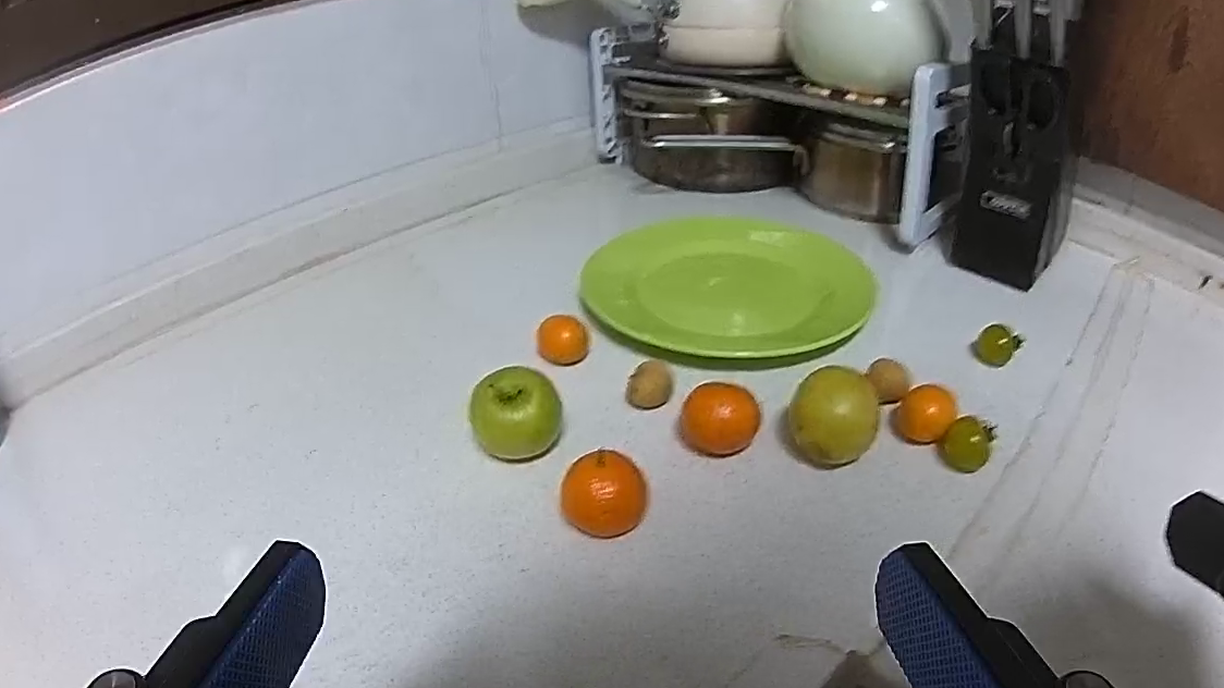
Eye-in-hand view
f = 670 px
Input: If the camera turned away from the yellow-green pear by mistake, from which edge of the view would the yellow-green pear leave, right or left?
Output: right
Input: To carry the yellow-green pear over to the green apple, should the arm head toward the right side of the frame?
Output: no
